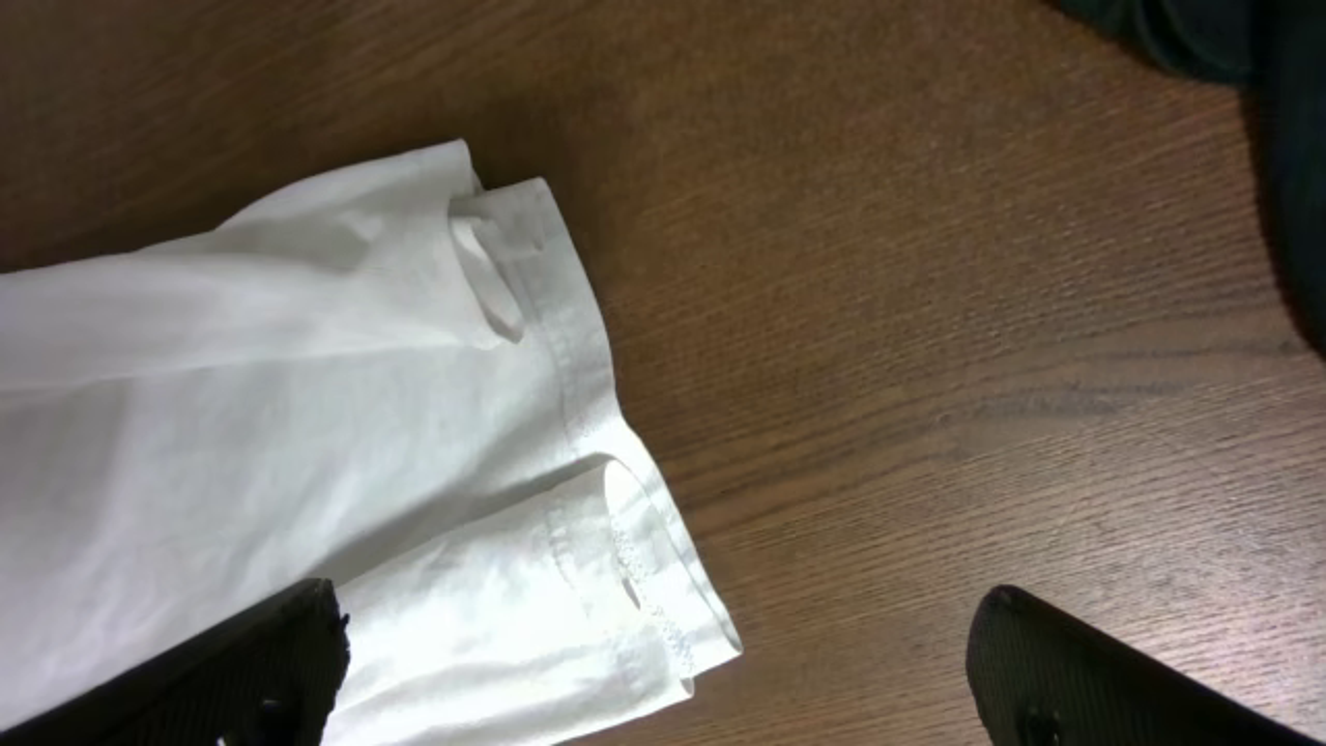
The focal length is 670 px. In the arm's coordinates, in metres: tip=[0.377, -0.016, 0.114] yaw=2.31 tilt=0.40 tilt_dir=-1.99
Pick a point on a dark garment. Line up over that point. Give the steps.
Dark garment: at (1235, 42)
Where the gripper would land: (722, 455)
Offset right in the picture ≈ 0.135 m
Offset up in the picture ≈ 0.117 m
Picture right, in the arm's axes = (cos(yaw), sin(yaw)) = (cos(2.31), sin(2.31)) = (-0.674, 0.739)
Picture up, in the arm's axes = (-sin(yaw), cos(yaw)) = (-0.739, -0.674)
Move = offset right · picture right + offset up · picture up = 0.135 · (-0.674, 0.739) + 0.117 · (-0.739, -0.674) = (-0.177, 0.021) m
Goal = tip + move = (0.377, -0.016) + (-0.177, 0.021) = (0.200, 0.005) m
Length of the move = √((-0.177)² + 0.021²) = 0.178 m
Lined up before moving (within 0.02 m)? 0.178 ≥ 0.02, so no
